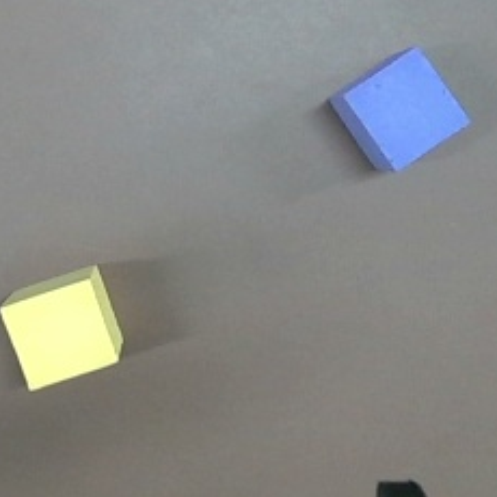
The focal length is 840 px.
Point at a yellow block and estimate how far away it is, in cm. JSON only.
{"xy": [61, 323], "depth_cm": 54.8}
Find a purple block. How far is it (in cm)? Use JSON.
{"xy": [396, 111], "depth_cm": 54.0}
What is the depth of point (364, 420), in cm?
61.8
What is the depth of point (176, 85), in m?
0.594
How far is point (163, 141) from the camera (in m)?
0.598
